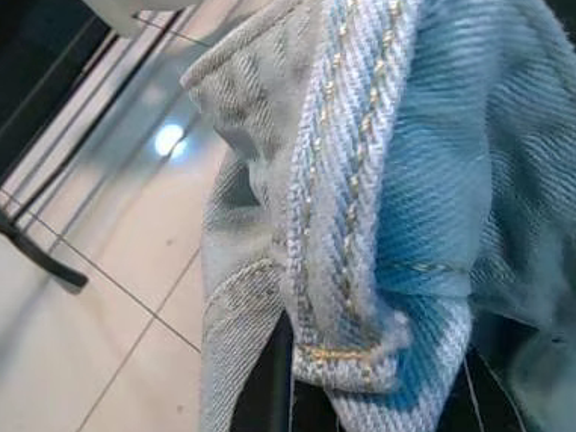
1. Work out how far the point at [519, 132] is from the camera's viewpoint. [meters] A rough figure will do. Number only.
0.08
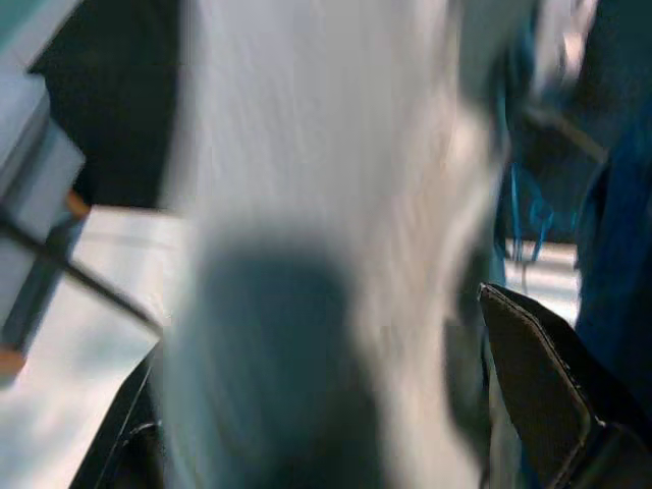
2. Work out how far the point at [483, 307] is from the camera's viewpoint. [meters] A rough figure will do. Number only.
0.11
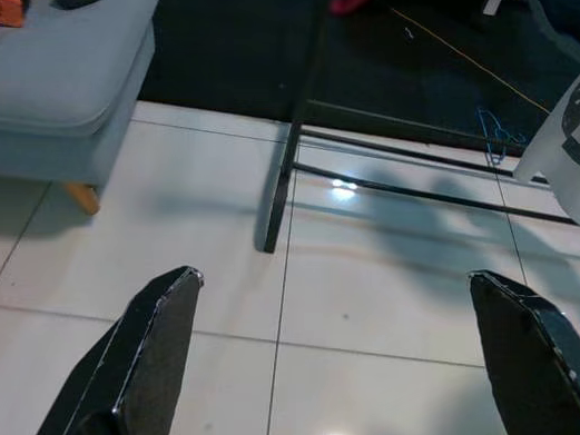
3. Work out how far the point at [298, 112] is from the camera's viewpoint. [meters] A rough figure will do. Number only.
1.00
